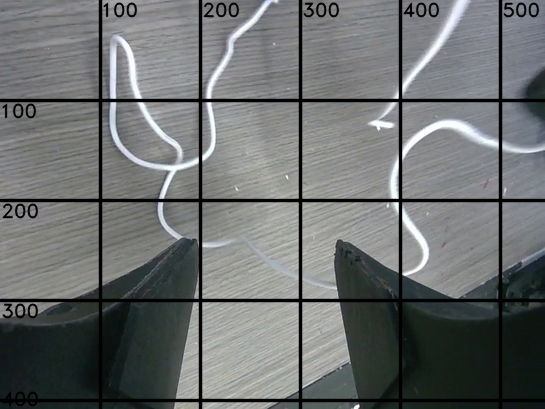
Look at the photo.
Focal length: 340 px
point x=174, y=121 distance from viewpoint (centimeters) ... 18
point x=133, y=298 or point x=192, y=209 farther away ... point x=192, y=209
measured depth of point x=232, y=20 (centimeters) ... 18
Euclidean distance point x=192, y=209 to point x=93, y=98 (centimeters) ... 7
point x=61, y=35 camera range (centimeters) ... 15
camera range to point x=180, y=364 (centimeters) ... 12
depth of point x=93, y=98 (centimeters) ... 16
